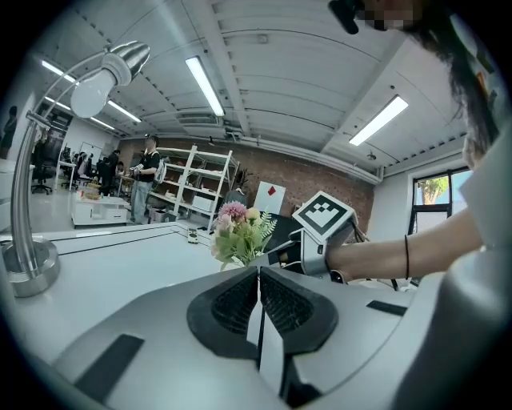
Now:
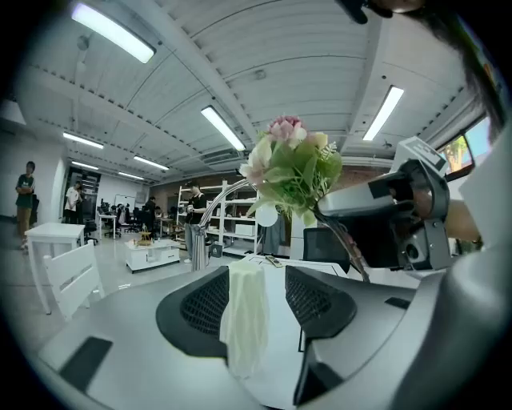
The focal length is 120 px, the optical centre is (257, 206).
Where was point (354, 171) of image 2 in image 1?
[331, 174]
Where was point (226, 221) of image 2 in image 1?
[186, 190]
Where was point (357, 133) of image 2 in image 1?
[344, 135]
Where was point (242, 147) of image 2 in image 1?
[222, 113]
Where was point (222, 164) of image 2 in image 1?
[198, 128]
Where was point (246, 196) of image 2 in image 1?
[213, 168]
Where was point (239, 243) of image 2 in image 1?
[196, 217]
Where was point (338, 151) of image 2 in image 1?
[320, 148]
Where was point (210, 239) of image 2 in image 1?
[166, 207]
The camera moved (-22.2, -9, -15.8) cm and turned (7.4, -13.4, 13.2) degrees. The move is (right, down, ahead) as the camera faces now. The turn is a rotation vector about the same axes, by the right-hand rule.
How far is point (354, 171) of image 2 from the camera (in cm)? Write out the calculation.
Same point in image 1: (331, 174)
Lens distortion: too large to triangulate
Depth ≈ 251.2 cm
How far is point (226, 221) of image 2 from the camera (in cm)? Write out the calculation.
Same point in image 1: (186, 190)
Lens distortion: too large to triangulate
Depth ≈ 340.6 cm
